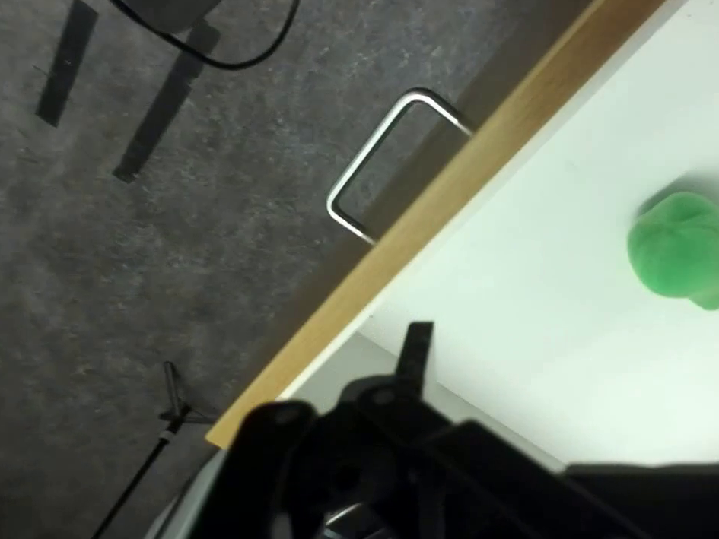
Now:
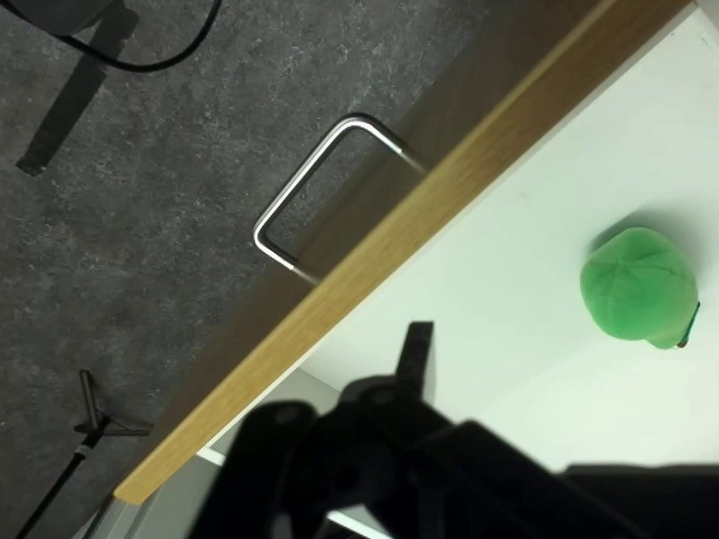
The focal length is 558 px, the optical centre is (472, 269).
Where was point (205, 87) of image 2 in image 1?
[278, 95]
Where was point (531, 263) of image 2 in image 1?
[581, 231]
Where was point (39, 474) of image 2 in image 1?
[128, 460]
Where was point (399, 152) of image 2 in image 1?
[457, 120]
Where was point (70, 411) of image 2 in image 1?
[155, 400]
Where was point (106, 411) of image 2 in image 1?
[187, 400]
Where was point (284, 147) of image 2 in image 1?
[349, 148]
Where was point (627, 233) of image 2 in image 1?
[673, 196]
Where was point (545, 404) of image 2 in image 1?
[597, 374]
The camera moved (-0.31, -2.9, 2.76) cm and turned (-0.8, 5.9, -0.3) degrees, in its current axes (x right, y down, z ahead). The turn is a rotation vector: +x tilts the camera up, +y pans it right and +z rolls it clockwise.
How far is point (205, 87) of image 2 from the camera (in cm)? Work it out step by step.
Match in image 1: (278, 95)
Lens distortion: small
Without the rotation = (278, 95) rotated by (0.8, -5.9, 0.3) degrees = (211, 78)
Disparity in y = 78 - 87 = -9 px, too small to triangulate
Estimated depth ≈ 106.0 cm
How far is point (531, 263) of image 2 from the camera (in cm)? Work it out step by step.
Match in image 1: (581, 231)
Lens distortion: small
Without the rotation = (581, 231) rotated by (0.8, -5.9, 0.3) degrees = (523, 224)
Disparity in y = 224 - 263 = -39 px
Pixels from centre = 224 - 269 = -45 px
Depth = (focal length · move down - pixels from centre · move ahead) / disparity = (558 · (-2.9) - (-45) · 2.76) / (-39) = (-1618.2 - (-124.2)) / (-39) = -1494 / (-39) = 38.3 cm
